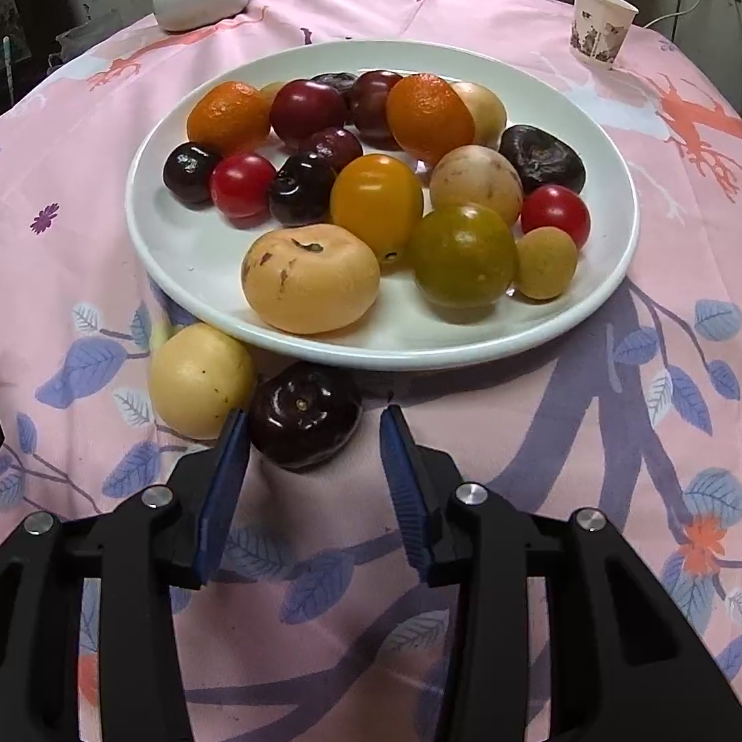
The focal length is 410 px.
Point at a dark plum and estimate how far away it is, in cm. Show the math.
Position in the image: (305, 422)
Endpoints: (250, 409), (356, 428)
Size in pixels = sqrt((356 - 250)^2 + (428 - 409)^2) = 108 px
Physical size ≈ 3.2 cm
Depth = focal length * physical size / size in pixels = 410 * 3.2 / 108 = 12.1 cm
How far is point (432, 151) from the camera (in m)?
0.17
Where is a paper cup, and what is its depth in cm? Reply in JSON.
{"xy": [600, 29], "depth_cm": 25.5}
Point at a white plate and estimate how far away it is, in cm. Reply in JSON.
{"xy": [387, 355], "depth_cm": 11.2}
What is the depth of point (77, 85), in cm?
38.2
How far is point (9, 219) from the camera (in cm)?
24.0
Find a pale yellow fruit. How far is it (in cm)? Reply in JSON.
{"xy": [201, 379], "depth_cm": 11.7}
